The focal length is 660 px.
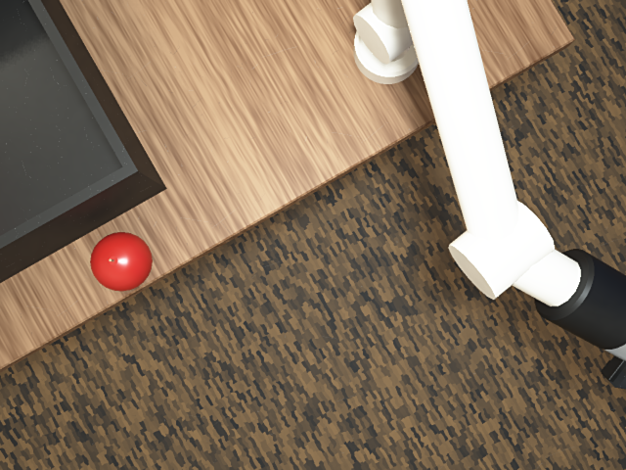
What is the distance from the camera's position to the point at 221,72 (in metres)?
0.77

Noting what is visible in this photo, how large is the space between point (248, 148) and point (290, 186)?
0.07 metres

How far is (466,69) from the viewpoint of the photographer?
0.48 meters

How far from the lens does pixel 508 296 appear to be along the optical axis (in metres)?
1.67

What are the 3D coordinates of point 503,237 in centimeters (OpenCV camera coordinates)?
(15.4, 0.2, 52.8)

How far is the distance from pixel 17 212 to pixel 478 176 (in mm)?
523

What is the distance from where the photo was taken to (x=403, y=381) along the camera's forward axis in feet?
5.43

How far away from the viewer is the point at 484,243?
0.53 metres

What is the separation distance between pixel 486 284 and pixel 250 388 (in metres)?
1.21

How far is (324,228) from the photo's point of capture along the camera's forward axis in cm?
168.6

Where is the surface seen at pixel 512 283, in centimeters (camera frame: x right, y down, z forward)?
(16.5, 4.0, 54.0)

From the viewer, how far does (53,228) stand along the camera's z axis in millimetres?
665

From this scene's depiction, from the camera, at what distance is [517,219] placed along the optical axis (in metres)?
0.53

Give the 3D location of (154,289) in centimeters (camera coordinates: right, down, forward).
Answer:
(-40.0, 13.7, 168.0)

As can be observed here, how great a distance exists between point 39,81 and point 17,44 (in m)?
0.05

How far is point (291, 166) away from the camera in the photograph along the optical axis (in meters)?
0.76

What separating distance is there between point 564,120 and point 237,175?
122.2 centimetres
